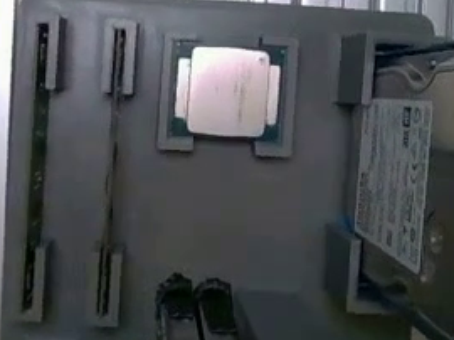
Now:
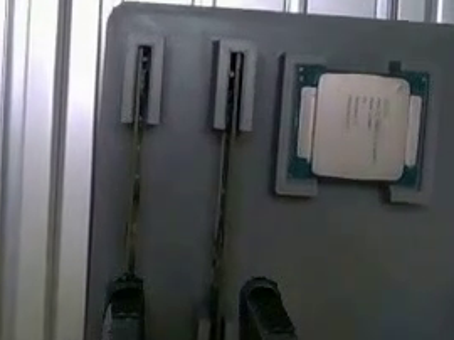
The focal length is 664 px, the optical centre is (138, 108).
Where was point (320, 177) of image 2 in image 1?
[195, 134]
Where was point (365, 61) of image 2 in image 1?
[236, 37]
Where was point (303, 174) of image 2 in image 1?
[181, 131]
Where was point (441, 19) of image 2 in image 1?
[305, 2]
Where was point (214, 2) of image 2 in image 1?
out of view
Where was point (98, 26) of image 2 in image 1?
[14, 8]
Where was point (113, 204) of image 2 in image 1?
[24, 159]
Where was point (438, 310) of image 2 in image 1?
[301, 249]
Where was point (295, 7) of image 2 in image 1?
out of view
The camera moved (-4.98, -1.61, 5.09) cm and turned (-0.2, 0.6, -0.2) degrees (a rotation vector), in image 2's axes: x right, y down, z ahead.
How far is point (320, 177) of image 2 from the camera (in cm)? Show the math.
In image 1: (195, 134)
Lens distortion: small
With the camera's turn undone = (195, 134) rotated by (0.2, -0.6, 0.2) degrees = (188, 132)
Disparity in x = 188 − 320 = -132 px
Pixels from centre = 188 − 138 = 50 px
Depth = (focal length × move right − pixels from centre × move ahead) / disparity = (664 × (-4.98) − 50 × 5.09) / (-132) = (-3306.72 − 254.5) / (-132) = -3561.22 / (-132) = 27.0 cm
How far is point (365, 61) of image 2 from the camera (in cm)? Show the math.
In image 1: (236, 37)
Lens distortion: small
With the camera's turn undone = (236, 37) rotated by (0.2, -0.6, 0.2) degrees = (229, 35)
Disparity in x = 229 − 365 = -136 px
Pixels from centre = 229 − 138 = 91 px
Depth = (focal length × move right − pixels from centre × move ahead) / disparity = (664 × (-4.98) − 91 × 5.09) / (-136) = (-3306.72 − 463.19) / (-136) = -3769.91 / (-136) = 27.7 cm
